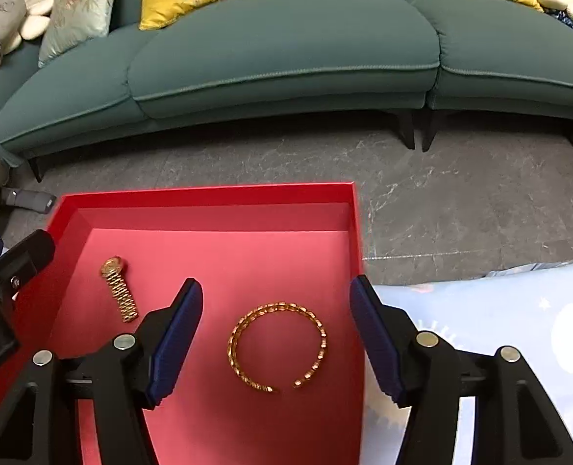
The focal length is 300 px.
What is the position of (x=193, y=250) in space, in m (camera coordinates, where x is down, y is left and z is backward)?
(0.014, 0.070, -0.219)

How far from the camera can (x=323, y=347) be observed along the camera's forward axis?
164mm

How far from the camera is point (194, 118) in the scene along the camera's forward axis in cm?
66.4

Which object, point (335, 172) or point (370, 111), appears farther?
point (370, 111)

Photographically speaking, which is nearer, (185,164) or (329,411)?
(329,411)

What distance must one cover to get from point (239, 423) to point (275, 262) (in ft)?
0.36

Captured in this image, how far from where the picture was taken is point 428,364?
0.222 feet

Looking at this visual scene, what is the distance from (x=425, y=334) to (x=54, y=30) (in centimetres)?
136.4

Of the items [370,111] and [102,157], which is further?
[102,157]

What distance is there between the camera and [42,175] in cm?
99.6

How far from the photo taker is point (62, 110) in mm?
600

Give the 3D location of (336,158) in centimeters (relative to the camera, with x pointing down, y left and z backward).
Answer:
(-19.9, -13.9, -79.7)

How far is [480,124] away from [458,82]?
395 millimetres

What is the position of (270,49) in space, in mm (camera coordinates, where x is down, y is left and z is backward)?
(-357, 29, -511)

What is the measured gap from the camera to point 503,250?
0.57 m

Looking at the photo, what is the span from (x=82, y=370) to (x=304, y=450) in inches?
4.97

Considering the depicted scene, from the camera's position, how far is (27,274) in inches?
3.84

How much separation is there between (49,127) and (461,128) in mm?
1260

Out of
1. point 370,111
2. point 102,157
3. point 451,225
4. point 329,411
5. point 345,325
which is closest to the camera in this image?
point 329,411

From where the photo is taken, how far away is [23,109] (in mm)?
618

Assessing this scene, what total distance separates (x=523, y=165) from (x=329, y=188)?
2.878ft

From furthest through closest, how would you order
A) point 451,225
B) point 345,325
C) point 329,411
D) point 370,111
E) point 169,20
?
point 370,111 > point 169,20 > point 451,225 > point 345,325 > point 329,411

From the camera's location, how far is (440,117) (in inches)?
26.86
